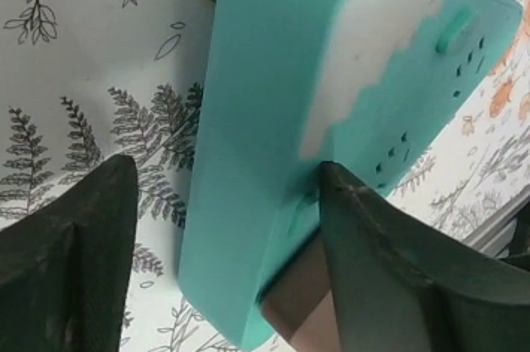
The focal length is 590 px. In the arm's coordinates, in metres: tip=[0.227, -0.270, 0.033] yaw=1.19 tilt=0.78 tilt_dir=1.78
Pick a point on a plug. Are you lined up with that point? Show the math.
Plug: at (294, 312)
Where the gripper would land, going straight down: (226, 170)
Offset right in the image ≈ 0.008 m
Offset up in the image ≈ -0.040 m
Image right, in the arm's axes = (cos(yaw), sin(yaw)) = (cos(1.19), sin(1.19)) = (0.372, 0.928)
Image up, in the arm's axes = (-sin(yaw), cos(yaw)) = (-0.928, 0.372)
Move = offset right × image right + offset up × image up = 0.008 × (0.372, 0.928) + (-0.040) × (-0.928, 0.372) = (0.040, -0.007) m
Goal = tip + move = (0.227, -0.270) + (0.040, -0.007) = (0.267, -0.277) m
Length of the move = √(0.040² + (-0.007)²) = 0.041 m
Lined up (within 0.02 m)? 0.041 ≥ 0.02, so no
